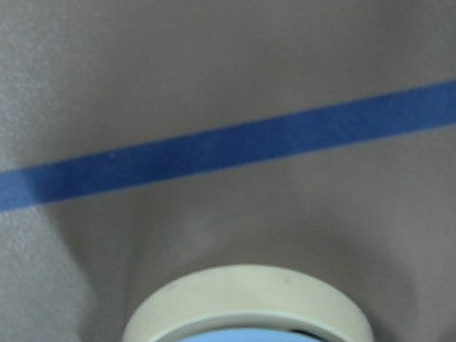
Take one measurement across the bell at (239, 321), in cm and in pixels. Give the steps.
Actual span ≈ 5.7 cm
Edge pixels: (129, 321), (368, 321)
Span in the image = 368 − 129 = 239 px
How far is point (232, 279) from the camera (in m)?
0.131
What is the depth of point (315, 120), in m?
0.116
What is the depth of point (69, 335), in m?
0.148
